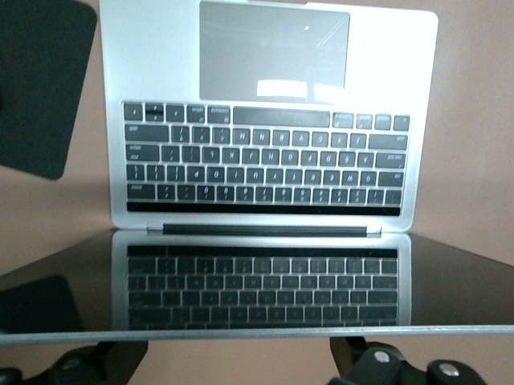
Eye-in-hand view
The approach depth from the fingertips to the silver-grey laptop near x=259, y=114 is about 13.7 cm.
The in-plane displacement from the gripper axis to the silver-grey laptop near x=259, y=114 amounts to 1.0 cm right and 12.7 cm up.
